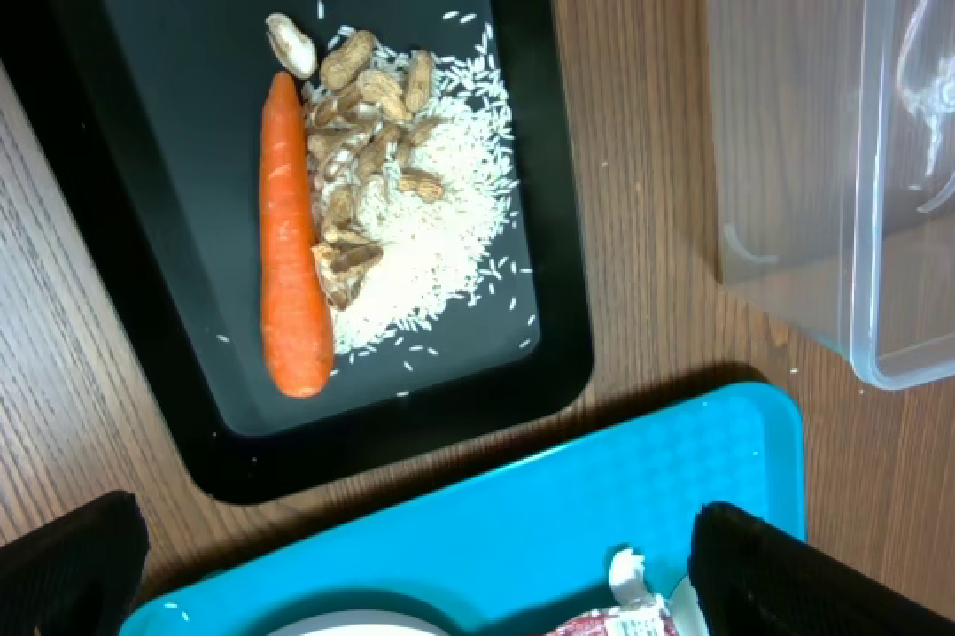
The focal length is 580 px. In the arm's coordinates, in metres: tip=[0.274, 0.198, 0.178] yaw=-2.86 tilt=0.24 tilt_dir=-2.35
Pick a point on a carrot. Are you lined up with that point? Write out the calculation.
Carrot: pixel (295, 307)
Going straight down, the gripper lands at: (340, 279)
Offset right in the image ≈ -0.019 m
Offset up in the image ≈ -0.012 m
Image right, in the arm's axes = (cos(yaw), sin(yaw)) = (cos(-2.86), sin(-2.86)) = (-0.961, -0.278)
Image up, in the arm's axes = (-sin(yaw), cos(yaw)) = (0.278, -0.961)
Move = offset right × image right + offset up × image up = -0.019 × (-0.961, -0.278) + (-0.012) × (0.278, -0.961) = (0.015, 0.017) m
Target = tip + move = (0.274, 0.198) + (0.015, 0.017) = (0.289, 0.215) m
Length of the move = √(0.015² + 0.017²) = 0.023 m
Lined up (within 0.02 m)? 0.023 ≥ 0.02, so no
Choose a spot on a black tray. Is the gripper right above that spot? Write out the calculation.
Black tray: pixel (153, 158)
Going straight down, the gripper lands at: (340, 279)
Offset right in the image ≈ -0.073 m
Offset up in the image ≈ 0.047 m
Image right, in the arm's axes = (cos(yaw), sin(yaw)) = (cos(-2.86), sin(-2.86)) = (-0.961, -0.278)
Image up, in the arm's axes = (-sin(yaw), cos(yaw)) = (0.278, -0.961)
Move = offset right × image right + offset up × image up = -0.073 × (-0.961, -0.278) + 0.047 × (0.278, -0.961) = (0.083, -0.025) m
Target = tip + move = (0.274, 0.198) + (0.083, -0.025) = (0.357, 0.173) m
Length of the move = √(0.083² + (-0.025)²) = 0.087 m
Lined up (within 0.02 m)? 0.087 ≥ 0.02, so no
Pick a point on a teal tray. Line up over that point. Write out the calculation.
Teal tray: pixel (479, 558)
Going straight down, the gripper lands at: (340, 279)
Offset right in the image ≈ 0.078 m
Offset up in the image ≈ -0.186 m
Image right, in the arm's axes = (cos(yaw), sin(yaw)) = (cos(-2.86), sin(-2.86)) = (-0.961, -0.278)
Image up, in the arm's axes = (-sin(yaw), cos(yaw)) = (0.278, -0.961)
Move = offset right × image right + offset up × image up = 0.078 × (-0.961, -0.278) + (-0.186) × (0.278, -0.961) = (-0.127, 0.157) m
Target = tip + move = (0.274, 0.198) + (-0.127, 0.157) = (0.147, 0.355) m
Length of the move = √((-0.127)² + 0.157²) = 0.202 m
Lined up to begin with (within 0.02 m)? 0.202 ≥ 0.02, so no
